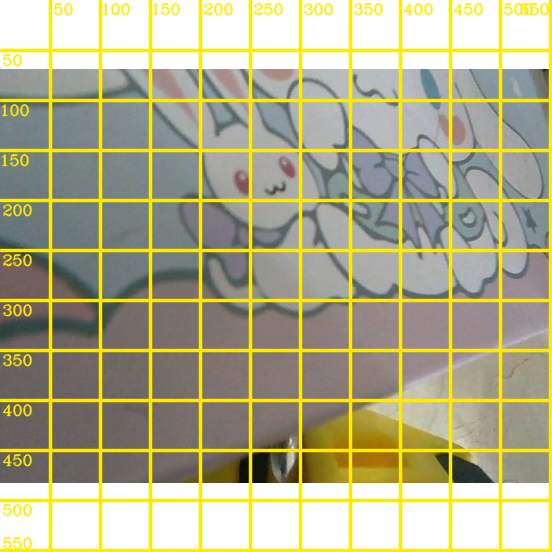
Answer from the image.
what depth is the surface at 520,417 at about 22.1 centimetres
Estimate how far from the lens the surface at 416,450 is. about 6.6 centimetres
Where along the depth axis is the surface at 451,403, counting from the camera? about 18.1 centimetres
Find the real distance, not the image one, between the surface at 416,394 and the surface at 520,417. about 9.6 centimetres
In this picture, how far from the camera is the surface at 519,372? about 23.4 centimetres
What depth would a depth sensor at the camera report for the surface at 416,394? about 16.7 centimetres
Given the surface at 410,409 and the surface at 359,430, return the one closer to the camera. the surface at 359,430
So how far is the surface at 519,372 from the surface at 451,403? about 8.2 centimetres
